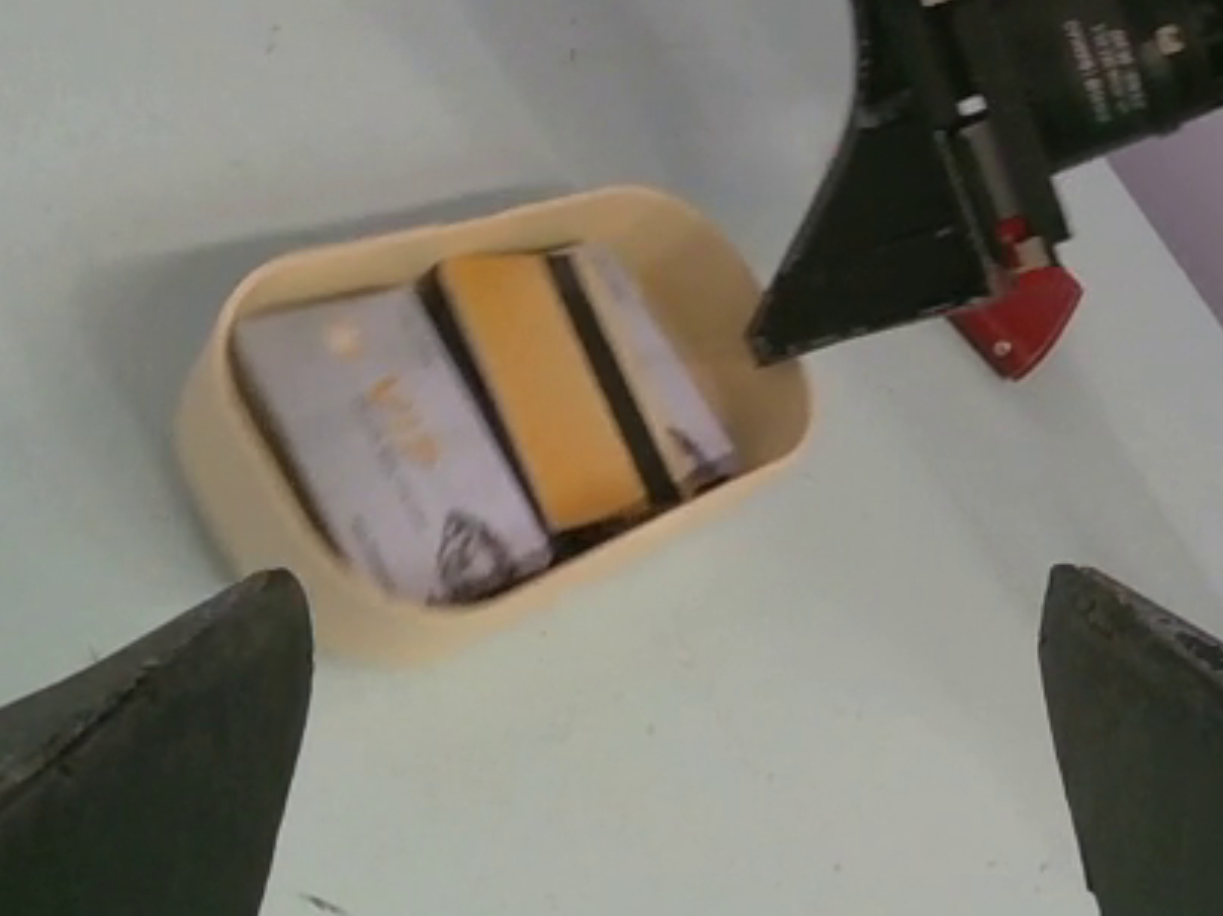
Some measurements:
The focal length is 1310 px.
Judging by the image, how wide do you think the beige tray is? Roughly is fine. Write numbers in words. eleven centimetres
